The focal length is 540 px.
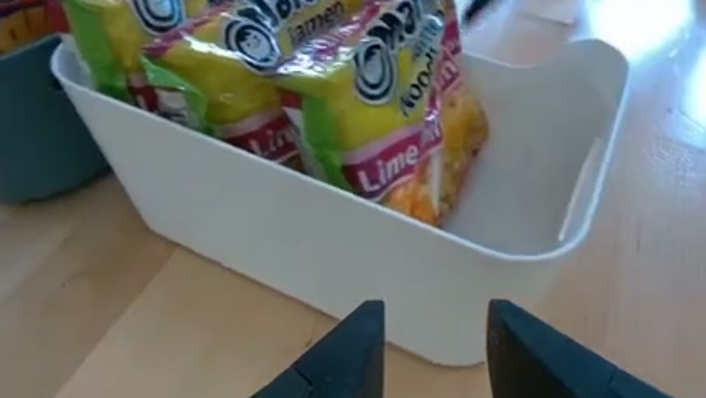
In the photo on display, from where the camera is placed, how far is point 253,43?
18.0cm

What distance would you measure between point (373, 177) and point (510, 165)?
12.4 cm

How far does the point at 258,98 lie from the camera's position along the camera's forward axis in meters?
0.17

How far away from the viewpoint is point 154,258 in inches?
9.39

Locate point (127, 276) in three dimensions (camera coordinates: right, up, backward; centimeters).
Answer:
(-9.5, -3.3, -23.1)

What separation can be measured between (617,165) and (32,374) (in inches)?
11.61

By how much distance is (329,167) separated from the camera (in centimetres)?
17.8

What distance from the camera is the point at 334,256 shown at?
0.607 ft

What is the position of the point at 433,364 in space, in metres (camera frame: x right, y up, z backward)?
(0.032, -0.065, -0.206)

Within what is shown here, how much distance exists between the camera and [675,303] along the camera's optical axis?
228mm

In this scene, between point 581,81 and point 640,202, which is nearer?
point 581,81

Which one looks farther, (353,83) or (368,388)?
(353,83)

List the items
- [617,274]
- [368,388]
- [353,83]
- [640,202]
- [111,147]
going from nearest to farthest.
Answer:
[368,388], [353,83], [111,147], [617,274], [640,202]

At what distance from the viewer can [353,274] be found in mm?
188

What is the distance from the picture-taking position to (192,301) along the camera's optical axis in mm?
223

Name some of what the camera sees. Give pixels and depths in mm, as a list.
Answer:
- white tray (347, 238): 174 mm

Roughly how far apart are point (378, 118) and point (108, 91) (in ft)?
0.32

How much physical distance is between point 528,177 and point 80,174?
0.22 m
